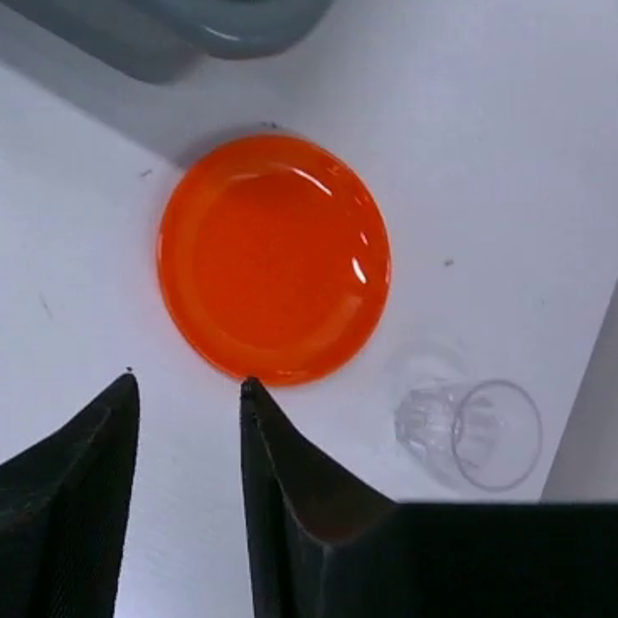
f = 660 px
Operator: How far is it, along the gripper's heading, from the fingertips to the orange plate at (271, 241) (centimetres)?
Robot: Close to 21.1 centimetres.
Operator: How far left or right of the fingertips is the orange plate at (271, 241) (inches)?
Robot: 1.6 inches right or so.
